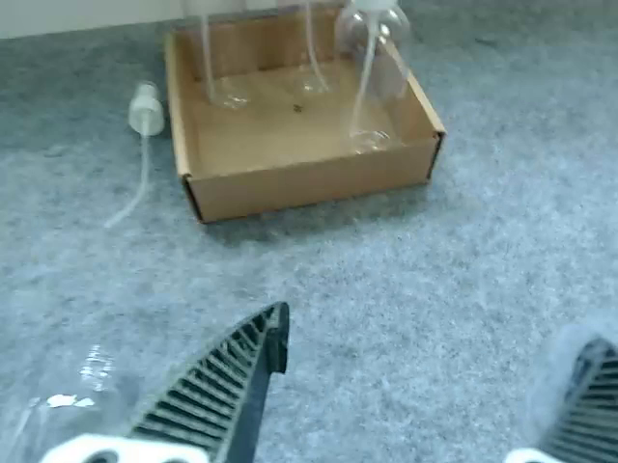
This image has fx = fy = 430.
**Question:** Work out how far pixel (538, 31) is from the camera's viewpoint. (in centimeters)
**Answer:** approx. 39.0 cm

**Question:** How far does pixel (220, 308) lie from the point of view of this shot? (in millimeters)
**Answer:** approx. 234 mm

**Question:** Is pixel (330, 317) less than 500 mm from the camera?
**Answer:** yes

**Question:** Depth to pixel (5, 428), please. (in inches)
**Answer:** approx. 7.8 in

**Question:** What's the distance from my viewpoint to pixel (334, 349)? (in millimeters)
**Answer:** approx. 220 mm

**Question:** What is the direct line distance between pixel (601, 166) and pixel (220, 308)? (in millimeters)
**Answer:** approx. 263 mm

